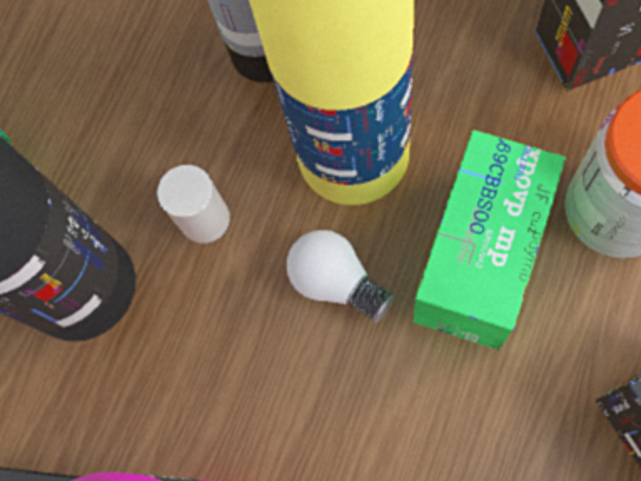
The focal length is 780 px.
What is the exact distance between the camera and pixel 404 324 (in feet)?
1.880

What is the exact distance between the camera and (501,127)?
61.5 cm

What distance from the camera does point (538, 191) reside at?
51.9 cm

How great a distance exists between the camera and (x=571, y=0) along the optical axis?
0.553m

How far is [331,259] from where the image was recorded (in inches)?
21.38

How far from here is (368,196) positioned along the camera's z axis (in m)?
0.594

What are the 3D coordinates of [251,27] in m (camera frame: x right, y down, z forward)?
(-0.050, -0.153, 0.574)

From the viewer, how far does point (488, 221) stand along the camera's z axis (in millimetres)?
516

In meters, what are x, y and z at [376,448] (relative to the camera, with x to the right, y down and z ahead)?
(0.040, 0.148, 0.547)

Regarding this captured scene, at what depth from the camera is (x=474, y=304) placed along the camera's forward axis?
499 mm

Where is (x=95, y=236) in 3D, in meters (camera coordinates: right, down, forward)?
(-0.151, -0.002, 0.531)

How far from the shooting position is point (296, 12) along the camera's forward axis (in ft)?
1.256
